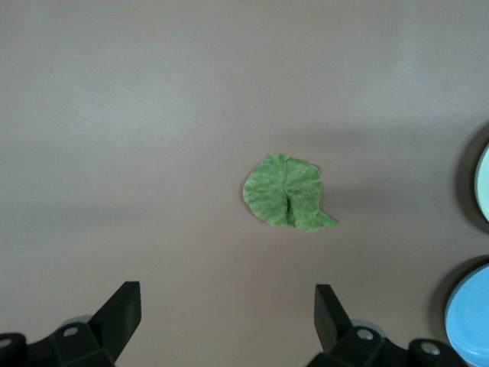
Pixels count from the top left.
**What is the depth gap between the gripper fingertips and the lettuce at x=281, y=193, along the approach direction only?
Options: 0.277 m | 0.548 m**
0.277 m

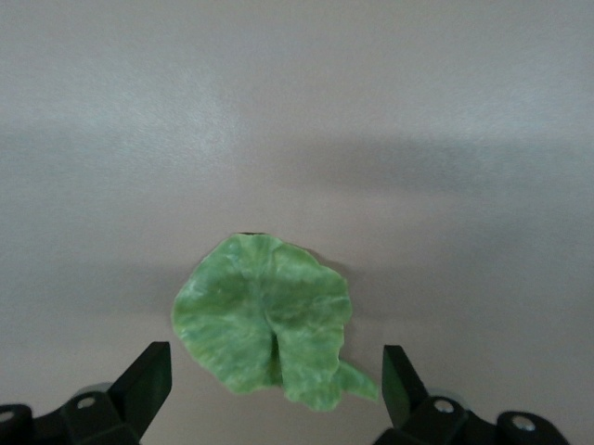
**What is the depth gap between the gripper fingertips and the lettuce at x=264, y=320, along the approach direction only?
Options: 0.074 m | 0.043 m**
0.074 m

